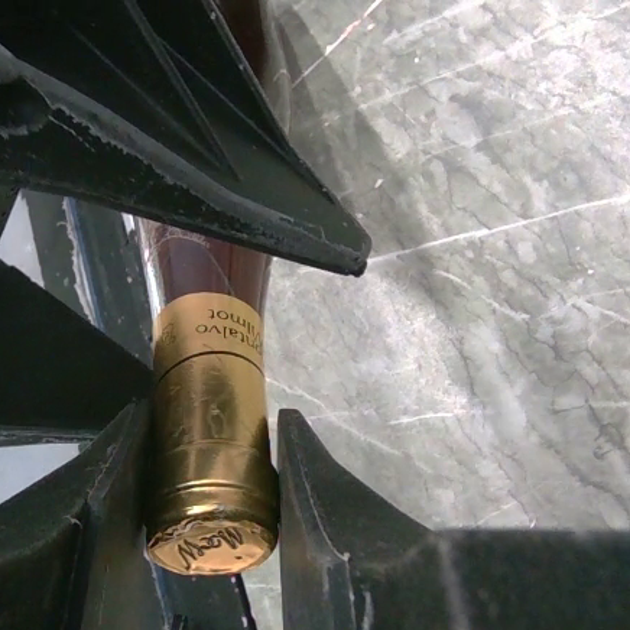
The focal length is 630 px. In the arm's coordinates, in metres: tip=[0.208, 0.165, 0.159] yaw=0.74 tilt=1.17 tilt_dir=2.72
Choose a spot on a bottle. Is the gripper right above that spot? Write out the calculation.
Bottle: at (213, 480)
Spot straight below the gripper: (481, 425)
Offset right in the image ~ 0.018 m, ignoring height (the point only appears left of the landing spot because of the viewpoint)
Offset up in the image ~ -0.011 m
Image right, in the arm's axes = (cos(yaw), sin(yaw)) = (cos(0.74), sin(0.74)) = (0.738, 0.674)
Image up, in the arm's axes = (-sin(yaw), cos(yaw)) = (-0.674, 0.738)
Move = offset right * image right + offset up * image up = 0.018 * (0.738, 0.674) + (-0.011) * (-0.674, 0.738) = (0.021, 0.004) m
Goal = tip + move = (0.208, 0.165) + (0.021, 0.004) = (0.229, 0.169) m
Distance to move = sqrt(0.021**2 + 0.004**2) = 0.021 m
Lined up (within 0.02 m)? 0.021 >= 0.02, so no
